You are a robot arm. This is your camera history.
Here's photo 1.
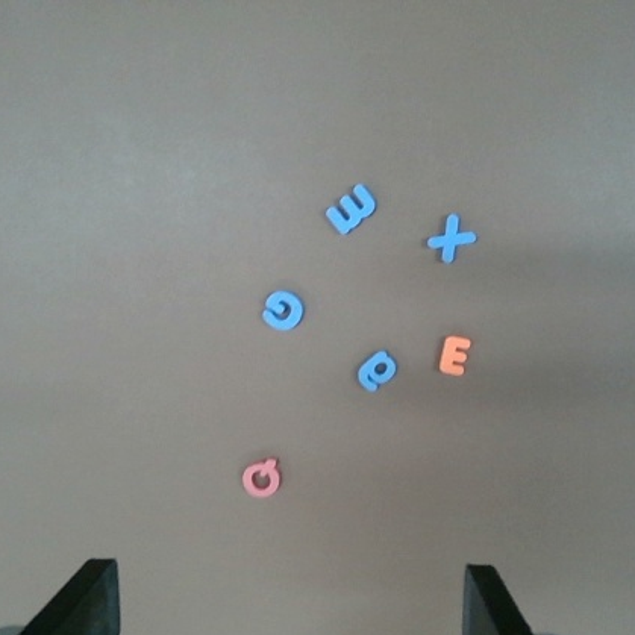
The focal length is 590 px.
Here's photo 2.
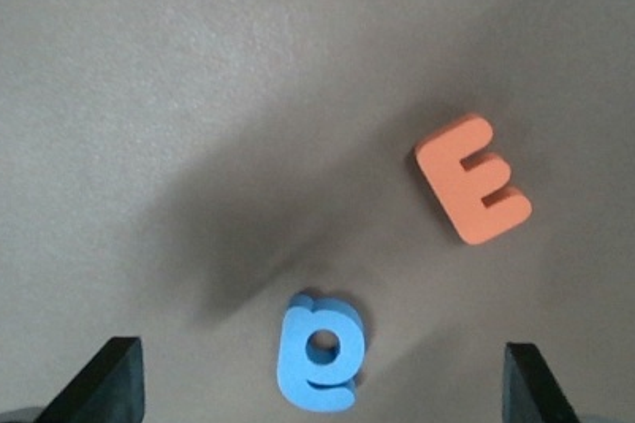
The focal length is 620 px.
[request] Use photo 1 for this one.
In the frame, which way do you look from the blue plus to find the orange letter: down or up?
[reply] Down.
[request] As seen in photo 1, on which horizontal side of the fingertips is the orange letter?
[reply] Right.
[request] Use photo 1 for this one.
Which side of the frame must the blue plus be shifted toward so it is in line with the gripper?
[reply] Left.
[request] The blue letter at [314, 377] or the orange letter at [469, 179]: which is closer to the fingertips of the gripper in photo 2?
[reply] The blue letter.
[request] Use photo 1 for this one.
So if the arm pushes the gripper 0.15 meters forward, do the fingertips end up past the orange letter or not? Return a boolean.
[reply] False
